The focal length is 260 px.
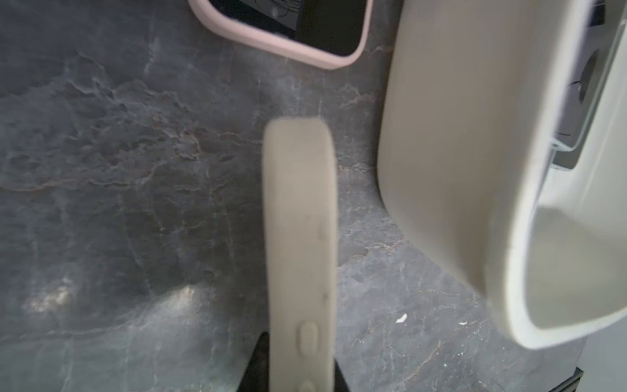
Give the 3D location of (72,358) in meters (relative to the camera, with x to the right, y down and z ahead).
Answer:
(-0.091, 0.057, 0.090)

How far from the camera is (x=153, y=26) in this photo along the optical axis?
0.083m

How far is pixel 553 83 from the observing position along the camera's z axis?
0.222ft

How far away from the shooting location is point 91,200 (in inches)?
3.27

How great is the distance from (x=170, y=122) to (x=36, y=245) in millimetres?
58

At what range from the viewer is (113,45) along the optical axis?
0.078m

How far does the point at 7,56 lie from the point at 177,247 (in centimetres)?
7.4

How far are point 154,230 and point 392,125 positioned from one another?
113 mm

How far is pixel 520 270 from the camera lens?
3.21 inches

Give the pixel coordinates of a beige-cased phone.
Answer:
[301,222]

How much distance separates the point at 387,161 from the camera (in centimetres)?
13.3

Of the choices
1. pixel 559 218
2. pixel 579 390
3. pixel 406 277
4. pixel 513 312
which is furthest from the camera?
pixel 579 390

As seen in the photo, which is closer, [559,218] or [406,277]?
[406,277]

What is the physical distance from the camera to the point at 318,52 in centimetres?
10.6

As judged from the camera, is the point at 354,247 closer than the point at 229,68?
No

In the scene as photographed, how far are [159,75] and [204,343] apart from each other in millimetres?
107

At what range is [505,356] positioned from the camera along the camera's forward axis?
1.134ft

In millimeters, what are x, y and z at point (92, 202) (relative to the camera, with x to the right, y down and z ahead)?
(-77, 2, 83)
